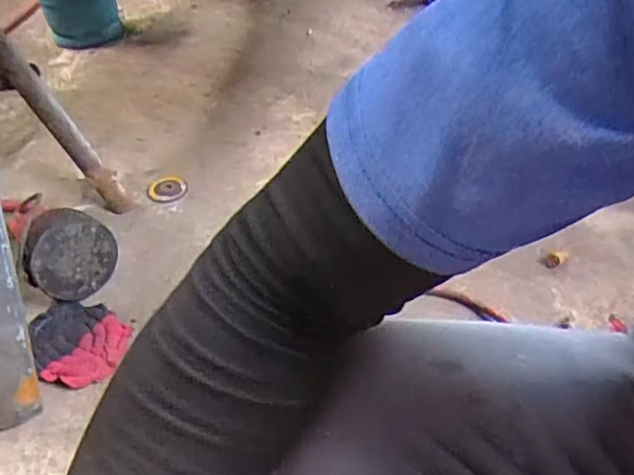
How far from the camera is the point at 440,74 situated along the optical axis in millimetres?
194

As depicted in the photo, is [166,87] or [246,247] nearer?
[246,247]

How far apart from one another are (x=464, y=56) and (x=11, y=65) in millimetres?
820

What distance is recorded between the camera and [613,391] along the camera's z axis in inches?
13.53

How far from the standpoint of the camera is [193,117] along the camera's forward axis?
1.195 metres

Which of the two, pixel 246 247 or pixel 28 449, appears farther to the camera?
pixel 28 449

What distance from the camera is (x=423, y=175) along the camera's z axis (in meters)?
0.199

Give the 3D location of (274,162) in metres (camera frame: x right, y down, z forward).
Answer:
(-0.079, -0.140, 1.129)

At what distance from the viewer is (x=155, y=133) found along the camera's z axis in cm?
115.7

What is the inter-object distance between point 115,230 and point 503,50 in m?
0.892

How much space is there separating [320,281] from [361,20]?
1432 millimetres

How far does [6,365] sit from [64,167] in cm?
48.7

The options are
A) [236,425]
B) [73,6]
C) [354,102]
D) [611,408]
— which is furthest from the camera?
[73,6]

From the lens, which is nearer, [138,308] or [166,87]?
[138,308]

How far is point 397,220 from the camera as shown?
20.8 centimetres

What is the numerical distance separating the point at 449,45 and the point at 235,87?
3.609 feet

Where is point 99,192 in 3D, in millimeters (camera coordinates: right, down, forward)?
(-355, -74, 985)

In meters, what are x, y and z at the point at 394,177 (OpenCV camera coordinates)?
(0.026, -0.020, 0.205)

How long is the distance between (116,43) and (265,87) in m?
0.340

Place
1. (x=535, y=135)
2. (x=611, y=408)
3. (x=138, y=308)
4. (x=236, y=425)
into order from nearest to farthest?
(x=535, y=135)
(x=236, y=425)
(x=611, y=408)
(x=138, y=308)

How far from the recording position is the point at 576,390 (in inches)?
13.08

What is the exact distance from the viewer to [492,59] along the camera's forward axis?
0.601ft

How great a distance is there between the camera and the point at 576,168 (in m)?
0.185
